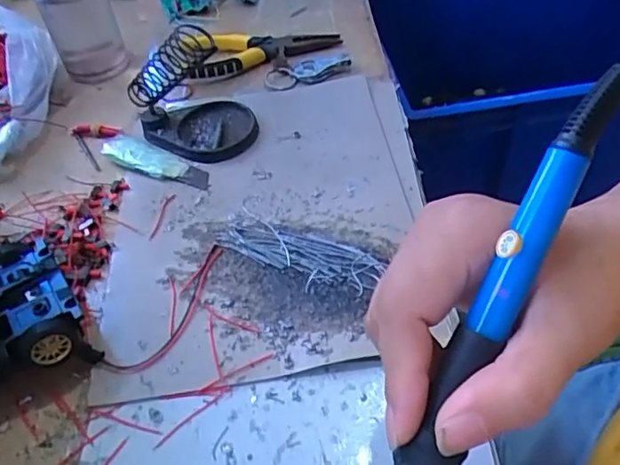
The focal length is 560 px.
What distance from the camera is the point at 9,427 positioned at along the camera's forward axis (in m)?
0.308

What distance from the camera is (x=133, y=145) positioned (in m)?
0.454

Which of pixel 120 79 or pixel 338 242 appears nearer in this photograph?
pixel 338 242

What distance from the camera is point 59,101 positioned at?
53.3cm

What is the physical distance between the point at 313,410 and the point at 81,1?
437 millimetres

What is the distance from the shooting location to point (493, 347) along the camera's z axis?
0.578 ft

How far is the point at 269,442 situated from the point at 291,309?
81mm

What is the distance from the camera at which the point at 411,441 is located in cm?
17.9

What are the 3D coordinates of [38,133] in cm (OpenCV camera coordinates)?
(-23.4, -8.5, 48.0)

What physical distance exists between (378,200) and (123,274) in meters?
0.183

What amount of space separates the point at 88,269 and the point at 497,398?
294 millimetres

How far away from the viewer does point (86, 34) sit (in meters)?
0.541

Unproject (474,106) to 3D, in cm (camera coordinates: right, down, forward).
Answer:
(17.1, -13.1, 57.9)

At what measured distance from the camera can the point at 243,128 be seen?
17.96 inches

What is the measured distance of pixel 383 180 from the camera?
413 mm

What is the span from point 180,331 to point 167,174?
149mm

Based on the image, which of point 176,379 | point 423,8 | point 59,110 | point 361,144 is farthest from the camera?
point 423,8

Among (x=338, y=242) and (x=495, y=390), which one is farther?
(x=338, y=242)

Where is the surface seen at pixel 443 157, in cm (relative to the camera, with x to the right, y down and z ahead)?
(14.9, -8.4, 62.0)

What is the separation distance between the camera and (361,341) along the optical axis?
313mm

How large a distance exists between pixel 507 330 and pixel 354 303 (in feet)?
0.533

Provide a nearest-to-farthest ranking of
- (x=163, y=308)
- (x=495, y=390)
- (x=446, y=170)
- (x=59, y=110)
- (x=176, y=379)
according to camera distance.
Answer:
(x=495, y=390) → (x=176, y=379) → (x=163, y=308) → (x=59, y=110) → (x=446, y=170)

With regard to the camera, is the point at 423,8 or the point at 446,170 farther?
the point at 423,8
